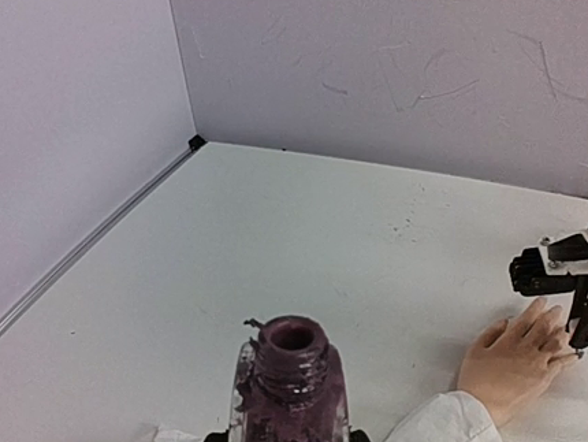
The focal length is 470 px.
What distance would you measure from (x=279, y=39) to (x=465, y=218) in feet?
1.351

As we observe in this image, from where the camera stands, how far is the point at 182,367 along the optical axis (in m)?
0.466

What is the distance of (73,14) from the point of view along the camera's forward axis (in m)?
0.586

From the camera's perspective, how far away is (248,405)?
0.260 ft

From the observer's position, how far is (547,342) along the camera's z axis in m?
0.402

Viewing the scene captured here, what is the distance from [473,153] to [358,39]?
0.257 m

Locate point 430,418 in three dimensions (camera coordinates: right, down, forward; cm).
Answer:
(10.6, 15.4, 33.3)

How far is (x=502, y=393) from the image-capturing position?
1.173 feet

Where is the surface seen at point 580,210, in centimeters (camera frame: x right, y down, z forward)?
(41.5, -1.4, 58.9)

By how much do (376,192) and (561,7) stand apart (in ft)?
1.253

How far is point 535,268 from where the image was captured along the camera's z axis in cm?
31.8

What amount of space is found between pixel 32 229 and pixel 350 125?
533mm

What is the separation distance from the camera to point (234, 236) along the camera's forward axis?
637 millimetres

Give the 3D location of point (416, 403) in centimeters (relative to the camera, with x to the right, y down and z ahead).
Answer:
(11.4, 16.9, 40.2)

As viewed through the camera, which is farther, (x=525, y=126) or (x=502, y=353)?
(x=525, y=126)

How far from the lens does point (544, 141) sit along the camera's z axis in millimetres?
637

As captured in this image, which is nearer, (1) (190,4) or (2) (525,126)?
(2) (525,126)

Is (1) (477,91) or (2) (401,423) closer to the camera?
(2) (401,423)

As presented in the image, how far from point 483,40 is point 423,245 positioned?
30.7 cm

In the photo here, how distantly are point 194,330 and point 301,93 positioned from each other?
1.484ft

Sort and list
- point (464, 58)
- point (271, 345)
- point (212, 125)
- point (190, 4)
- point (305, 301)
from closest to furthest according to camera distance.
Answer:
1. point (271, 345)
2. point (305, 301)
3. point (464, 58)
4. point (190, 4)
5. point (212, 125)

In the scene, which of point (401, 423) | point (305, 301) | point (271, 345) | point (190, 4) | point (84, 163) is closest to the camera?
point (271, 345)

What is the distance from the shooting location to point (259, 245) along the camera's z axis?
0.614 m
